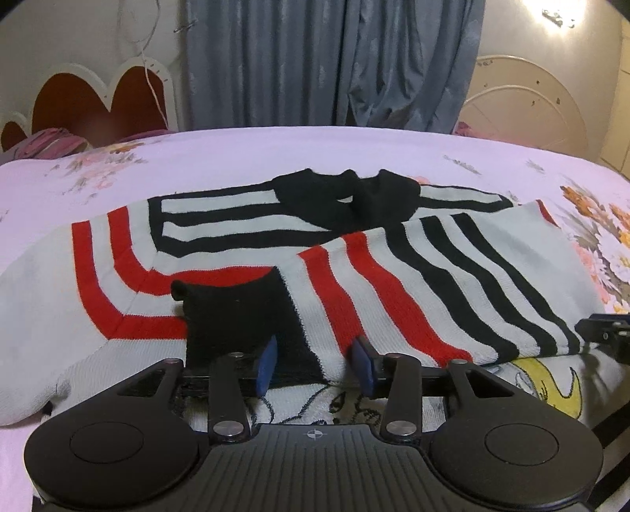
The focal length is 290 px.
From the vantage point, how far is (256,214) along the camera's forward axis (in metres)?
0.248

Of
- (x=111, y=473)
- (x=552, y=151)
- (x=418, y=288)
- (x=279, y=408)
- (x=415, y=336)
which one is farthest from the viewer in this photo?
(x=552, y=151)

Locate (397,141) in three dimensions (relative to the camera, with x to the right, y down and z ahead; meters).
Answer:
(0.127, -0.207, 0.419)

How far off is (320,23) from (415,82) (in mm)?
525

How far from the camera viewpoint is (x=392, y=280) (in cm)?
19.2

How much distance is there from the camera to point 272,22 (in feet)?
3.210

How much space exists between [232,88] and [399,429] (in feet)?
4.932

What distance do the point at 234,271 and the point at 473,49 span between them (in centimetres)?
163.1

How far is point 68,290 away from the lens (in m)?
0.170

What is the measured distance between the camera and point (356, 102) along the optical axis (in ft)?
4.154

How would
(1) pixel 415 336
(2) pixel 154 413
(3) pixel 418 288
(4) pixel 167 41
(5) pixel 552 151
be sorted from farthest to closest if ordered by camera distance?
(5) pixel 552 151
(4) pixel 167 41
(3) pixel 418 288
(1) pixel 415 336
(2) pixel 154 413

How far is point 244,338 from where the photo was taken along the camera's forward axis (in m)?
0.146

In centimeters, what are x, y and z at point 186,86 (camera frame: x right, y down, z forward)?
(-64.6, -93.5, 115.4)

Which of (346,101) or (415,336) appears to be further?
(346,101)

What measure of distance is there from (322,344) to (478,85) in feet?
6.049

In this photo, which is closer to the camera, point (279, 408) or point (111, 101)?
point (279, 408)

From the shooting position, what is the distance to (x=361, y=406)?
0.458 ft

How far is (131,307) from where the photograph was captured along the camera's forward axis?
0.168m

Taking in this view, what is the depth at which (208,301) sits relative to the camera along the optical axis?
166 mm

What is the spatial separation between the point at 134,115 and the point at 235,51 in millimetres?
617

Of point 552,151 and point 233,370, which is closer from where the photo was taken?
point 233,370

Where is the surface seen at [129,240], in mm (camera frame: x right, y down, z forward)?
(-157, -29, 213)

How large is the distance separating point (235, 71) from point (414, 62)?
2.760 feet
